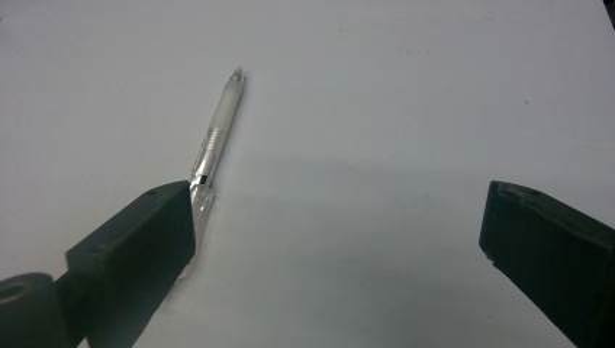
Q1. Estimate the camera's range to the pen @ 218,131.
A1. 0.19 metres

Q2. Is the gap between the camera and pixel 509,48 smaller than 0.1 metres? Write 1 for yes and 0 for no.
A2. 0

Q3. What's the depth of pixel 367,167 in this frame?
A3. 0.17 metres

